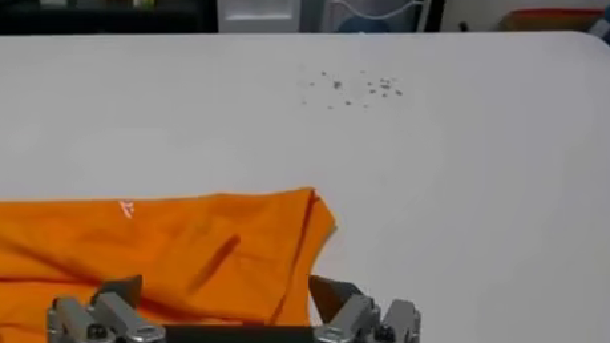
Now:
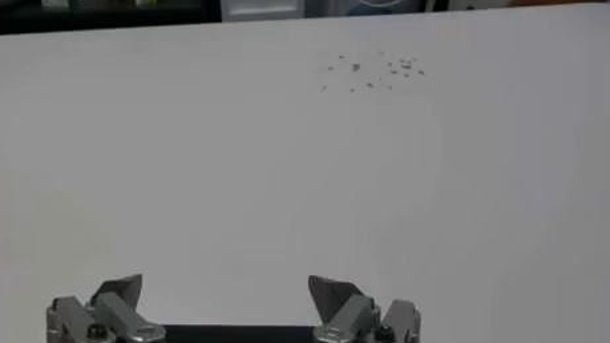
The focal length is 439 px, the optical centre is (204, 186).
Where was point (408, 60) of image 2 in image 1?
[387, 80]
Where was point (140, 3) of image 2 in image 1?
[137, 4]
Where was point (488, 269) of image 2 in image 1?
[442, 290]
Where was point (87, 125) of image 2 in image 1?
[71, 131]
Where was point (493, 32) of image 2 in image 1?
[471, 55]
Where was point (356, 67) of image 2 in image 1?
[338, 85]
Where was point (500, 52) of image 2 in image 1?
[476, 76]
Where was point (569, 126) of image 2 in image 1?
[533, 153]
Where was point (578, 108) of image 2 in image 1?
[543, 135]
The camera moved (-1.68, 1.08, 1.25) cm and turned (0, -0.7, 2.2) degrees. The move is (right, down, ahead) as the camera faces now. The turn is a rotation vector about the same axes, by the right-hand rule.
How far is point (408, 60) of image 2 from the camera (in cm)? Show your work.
In image 1: (387, 80)
Lens distortion: small
Corrected for the turn = (387, 80) rotated by (0, 0.7, -2.2) degrees = (389, 72)
Disparity in x = 389 − 408 = -19 px
Pixels from centre = 389 − 204 = 185 px
Depth = (focal length × move right − pixels from centre × move ahead) ÷ disparity = (439 × (-1.68) − 185 × 1.25) ÷ (-19) = (-737.52 − 231.25) ÷ (-19) = -968.77 ÷ (-19) = 51.0 cm
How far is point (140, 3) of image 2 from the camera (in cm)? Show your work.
In image 1: (137, 4)
Lens distortion: small
Corrected for the turn = (137, 4) rotated by (0, 0.7, -2.2) degrees = (136, 7)
Disparity in x = 136 − 140 = -4 px, too small to triangulate
Estimated depth ≈ 172.9 cm
